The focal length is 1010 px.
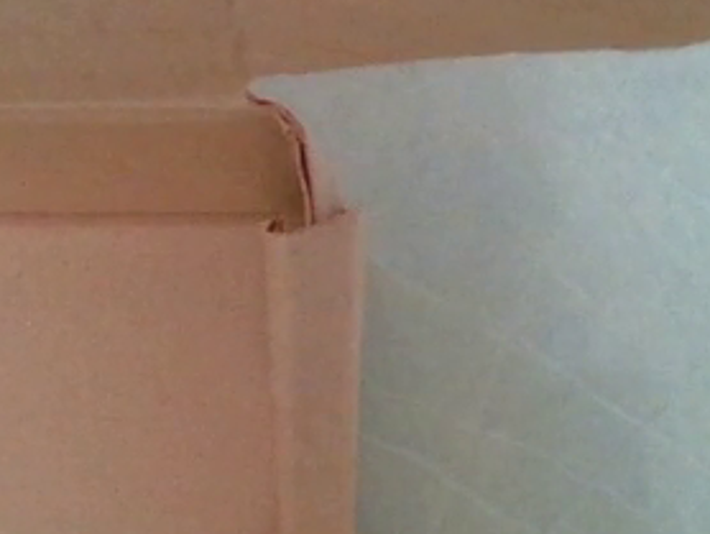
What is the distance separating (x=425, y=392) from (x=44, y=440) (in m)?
0.045

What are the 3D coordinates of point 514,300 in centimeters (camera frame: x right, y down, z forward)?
(1.9, 0.4, 11.9)

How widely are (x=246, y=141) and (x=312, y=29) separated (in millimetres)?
16

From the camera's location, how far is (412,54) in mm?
117

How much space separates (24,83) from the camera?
11.3cm

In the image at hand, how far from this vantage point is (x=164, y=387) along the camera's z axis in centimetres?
11.5

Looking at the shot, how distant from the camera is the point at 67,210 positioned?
0.377 ft

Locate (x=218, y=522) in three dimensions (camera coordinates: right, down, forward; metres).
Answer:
(-0.016, 0.030, 0.116)

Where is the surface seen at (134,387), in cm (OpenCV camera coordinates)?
(-2.6, 1.4, 11.5)

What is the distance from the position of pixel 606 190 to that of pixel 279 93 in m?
0.040

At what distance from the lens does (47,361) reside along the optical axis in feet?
0.377

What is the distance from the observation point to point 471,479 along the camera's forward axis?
0.120 m

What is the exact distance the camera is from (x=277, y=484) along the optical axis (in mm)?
115

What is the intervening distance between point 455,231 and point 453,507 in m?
0.033

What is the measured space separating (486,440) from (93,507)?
47 millimetres

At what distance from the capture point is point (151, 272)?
0.114 meters

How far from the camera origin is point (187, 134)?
0.363 feet

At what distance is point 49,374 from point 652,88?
77mm
